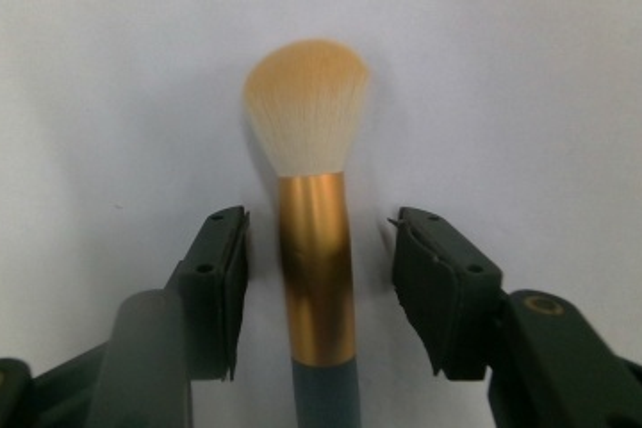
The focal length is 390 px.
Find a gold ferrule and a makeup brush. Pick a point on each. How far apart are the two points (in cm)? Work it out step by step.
Gold ferrule: pixel (314, 234), depth ≈ 8.8 cm
Makeup brush: pixel (304, 93), depth ≈ 8.2 cm
Gap across the image ≈ 3.0 cm
Depth gap = 8.8 - 8.2 = 0.6 cm
Total distance = sqrt(gap across the image^2 + depth gap^2) = sqrt(3.0^2 + 0.6^2) = 3.1 cm
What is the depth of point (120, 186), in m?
0.11
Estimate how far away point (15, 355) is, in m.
0.11
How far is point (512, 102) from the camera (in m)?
0.10
